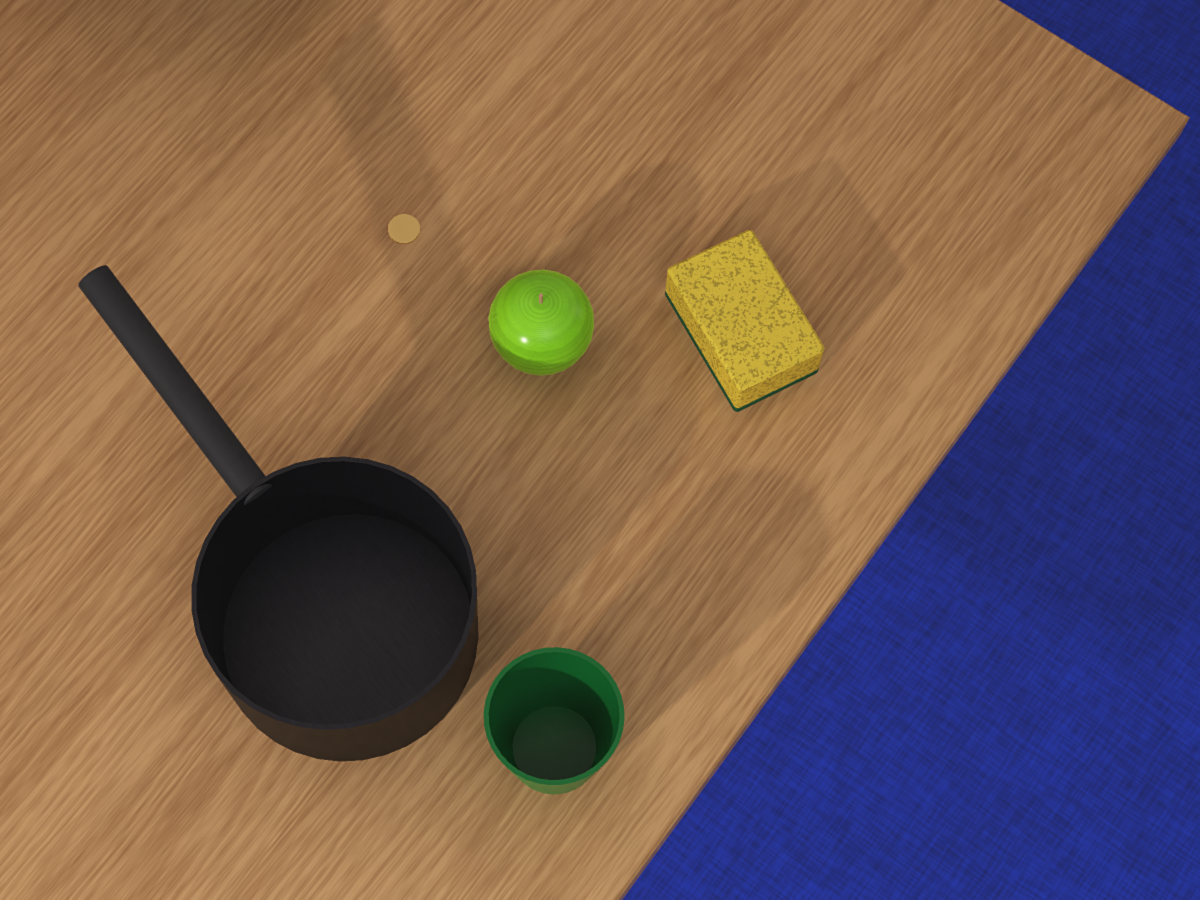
Prompt: How far off is the cup near <554, 718> from whoever took this picture in feet?
Response: Approx. 4 ft.

Prompt: Distance of the coin near <403, 229> from camera < 10 ft? Return a boolean.
Response: True

Prompt: the pot near <318, 579> further than 3 ft from cam
Return a boolean.
Response: True

Prompt: What depth would a depth sensor at the camera report for the sponge near <743, 320> in feet?
Response: Approx. 5 ft.

Prompt: Estimate the distance that separates the cup near <554, 718> and the sponge near <743, 320>. Measure in feet.
Response: Approx. 1 ft.

Prompt: I want the one farther from the camera, the point at <550, 18> or the point at <1091, 835>.
Response: The point at <1091, 835>.

